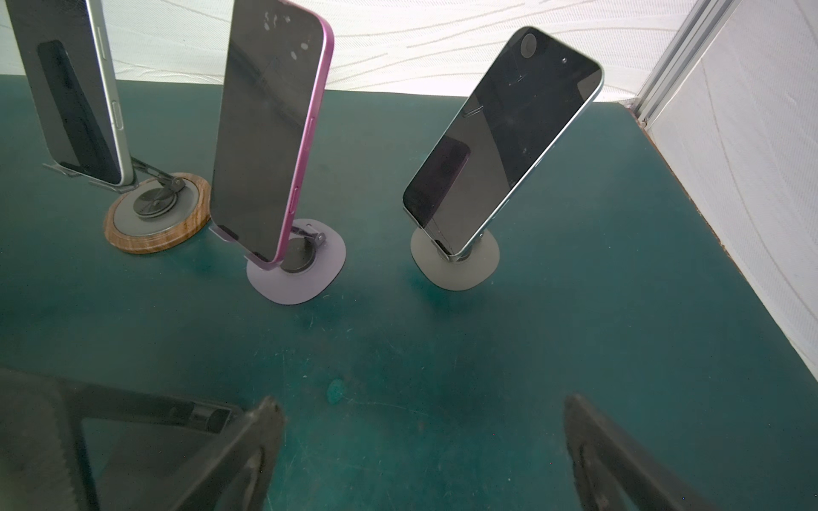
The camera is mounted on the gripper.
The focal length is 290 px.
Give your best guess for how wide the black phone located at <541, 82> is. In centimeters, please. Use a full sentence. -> For the black phone located at <541, 82>, the width is 6.8 cm.
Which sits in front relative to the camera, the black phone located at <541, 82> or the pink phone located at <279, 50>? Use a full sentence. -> From the camera's viewpoint, the closer of the black phone located at <541, 82> and the pink phone located at <279, 50> is the pink phone.
